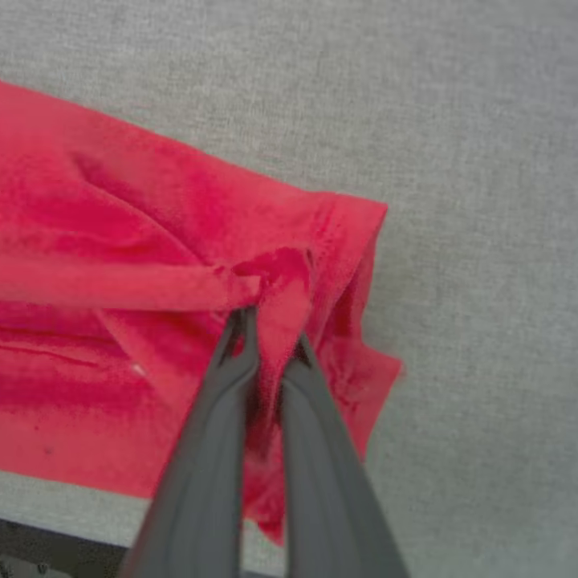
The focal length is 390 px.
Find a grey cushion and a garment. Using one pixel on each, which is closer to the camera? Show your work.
Grey cushion: at (548, 123), depth ≈ 15.1 cm
Garment: at (10, 251), depth ≈ 12.9 cm
Comparison: 12.9 < 15.1
Answer: garment
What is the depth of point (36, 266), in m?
0.13
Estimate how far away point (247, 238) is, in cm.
12.9
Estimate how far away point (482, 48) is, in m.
0.15
